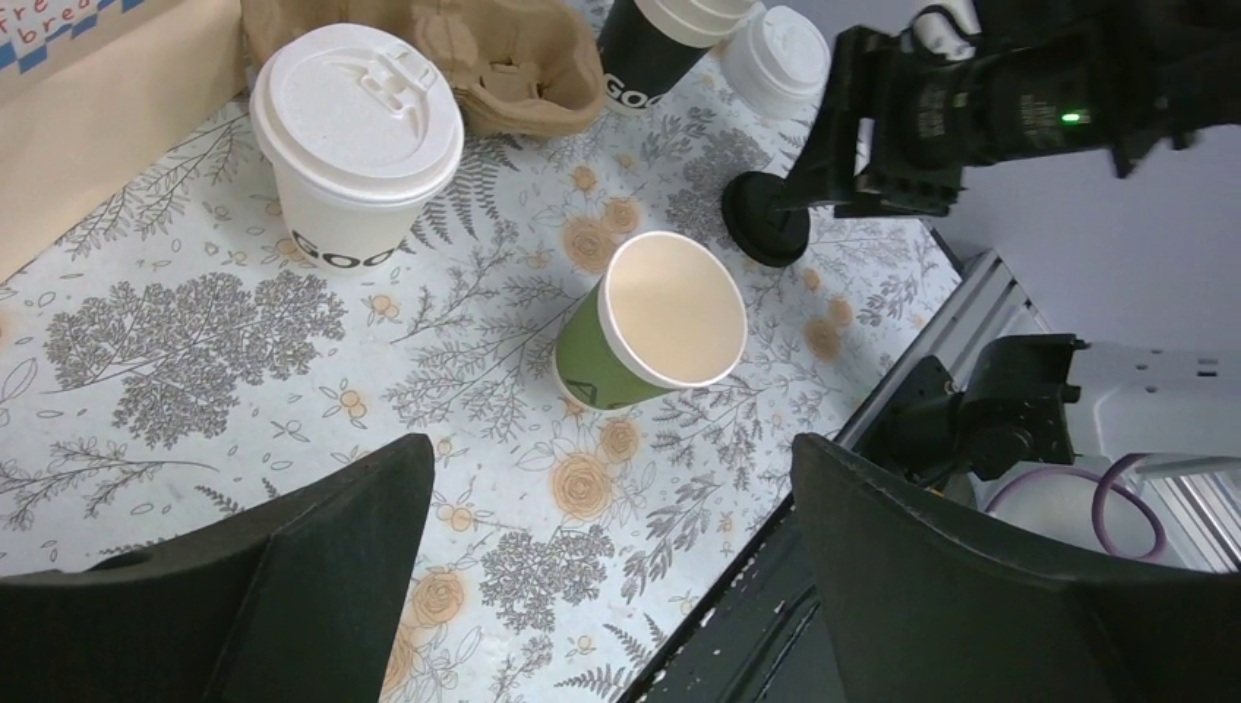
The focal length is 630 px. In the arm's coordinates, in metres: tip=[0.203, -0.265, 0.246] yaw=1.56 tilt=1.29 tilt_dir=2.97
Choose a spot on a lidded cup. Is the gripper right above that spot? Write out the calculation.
Lidded cup: at (340, 221)
Spot straight below the gripper: (420, 532)
Gap right in the image ≈ -0.068 m
Gap up in the image ≈ 0.132 m
Image right, in the arm's axes = (cos(yaw), sin(yaw)) = (cos(1.56), sin(1.56)) = (0.011, 1.000)
Image up, in the arm's axes = (-sin(yaw), cos(yaw)) = (-1.000, 0.011)
Move = gap right * image right + gap up * image up = -0.068 * (0.011, 1.000) + 0.132 * (-1.000, 0.011) = (-0.133, -0.067) m
Goal = tip + move = (0.203, -0.265) + (-0.133, -0.067) = (0.070, -0.332) m
Distance to move = sqrt((-0.133)^2 + (-0.067)^2) = 0.149 m
Lined up (within 0.02 m)? 0.149 >= 0.02, so no
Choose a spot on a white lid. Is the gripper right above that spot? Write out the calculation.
White lid: at (354, 100)
Spot straight below the gripper: (420, 532)
Gap right in the image ≈ -0.072 m
Gap up in the image ≈ 0.171 m
Image right, in the arm's axes = (cos(yaw), sin(yaw)) = (cos(1.56), sin(1.56)) = (0.011, 1.000)
Image up, in the arm's axes = (-sin(yaw), cos(yaw)) = (-1.000, 0.011)
Move = gap right * image right + gap up * image up = -0.072 * (0.011, 1.000) + 0.171 * (-1.000, 0.011) = (-0.172, -0.070) m
Goal = tip + move = (0.203, -0.265) + (-0.172, -0.070) = (0.031, -0.335) m
Distance to move = sqrt((-0.172)^2 + (-0.070)^2) = 0.186 m
Lined up (within 0.02 m)? 0.186 >= 0.02, so no
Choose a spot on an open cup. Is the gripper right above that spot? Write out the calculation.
Open cup: at (651, 324)
Spot straight below the gripper: (420, 532)
Gap right in the image ≈ 0.109 m
Gap up in the image ≈ 0.119 m
Image right, in the arm's axes = (cos(yaw), sin(yaw)) = (cos(1.56), sin(1.56)) = (0.011, 1.000)
Image up, in the arm's axes = (-sin(yaw), cos(yaw)) = (-1.000, 0.011)
Move = gap right * image right + gap up * image up = 0.109 * (0.011, 1.000) + 0.119 * (-1.000, 0.011) = (-0.118, 0.110) m
Goal = tip + move = (0.203, -0.265) + (-0.118, 0.110) = (0.085, -0.155) m
Distance to move = sqrt((-0.118)^2 + 0.110^2) = 0.161 m
Lined up (within 0.02 m)? 0.161 >= 0.02, so no
